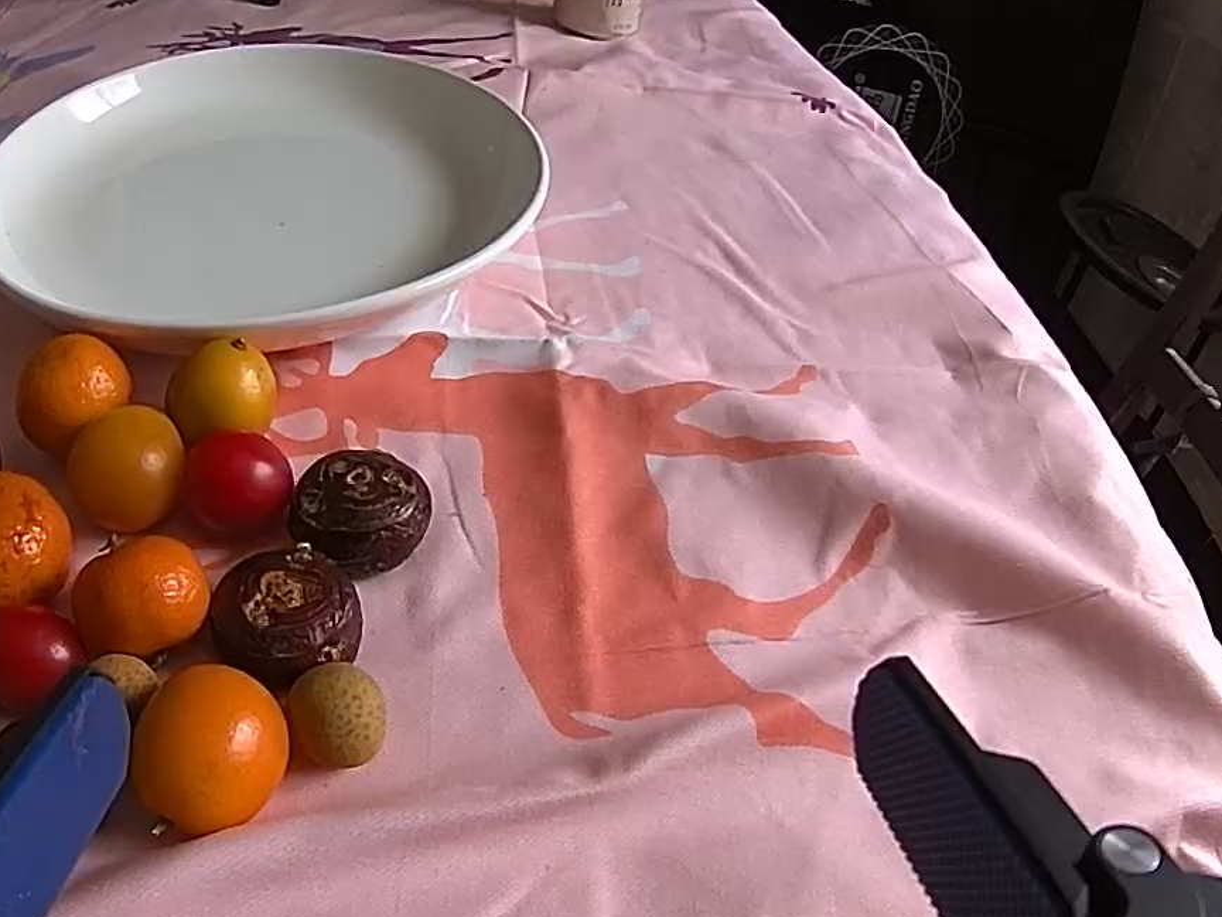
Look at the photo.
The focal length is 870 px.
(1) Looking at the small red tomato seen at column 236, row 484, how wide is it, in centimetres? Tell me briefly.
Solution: The true width of the small red tomato seen at column 236, row 484 is 3.3 centimetres.
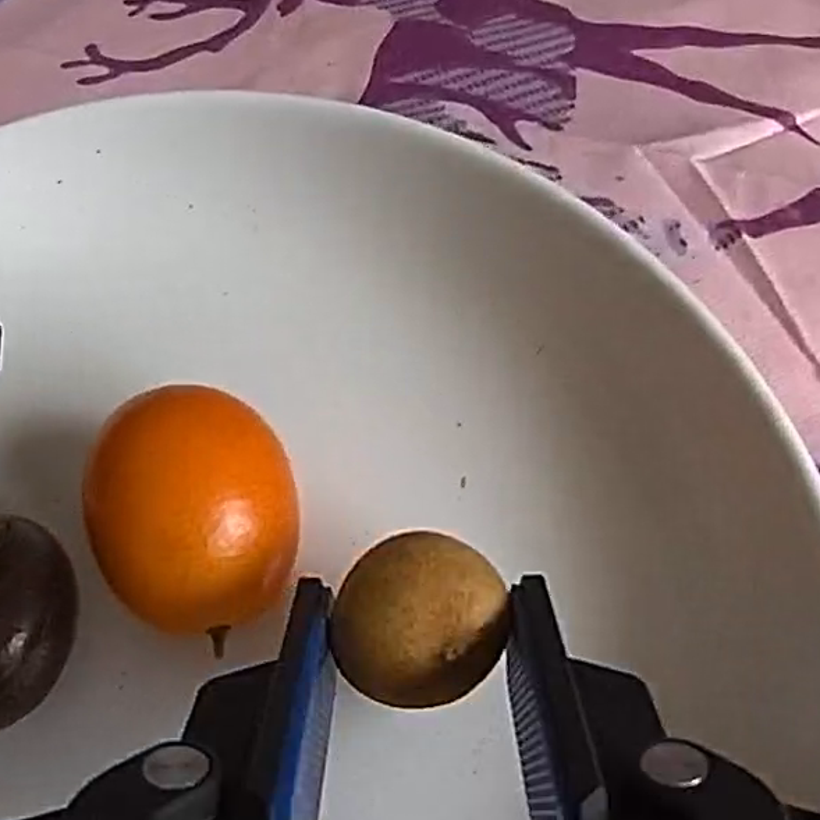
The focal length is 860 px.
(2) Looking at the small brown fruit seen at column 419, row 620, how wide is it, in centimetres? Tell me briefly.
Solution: The true width of the small brown fruit seen at column 419, row 620 is 2.3 centimetres.
